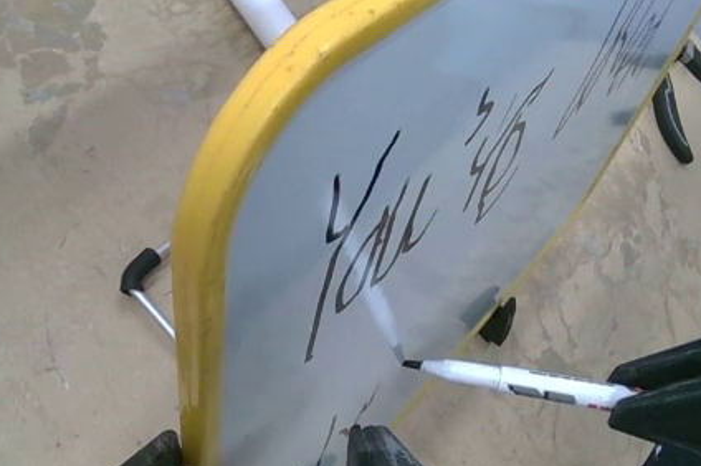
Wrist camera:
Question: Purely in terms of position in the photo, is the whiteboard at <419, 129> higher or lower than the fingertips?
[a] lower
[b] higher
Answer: b

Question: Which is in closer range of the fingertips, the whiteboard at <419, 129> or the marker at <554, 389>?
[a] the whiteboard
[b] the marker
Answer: a

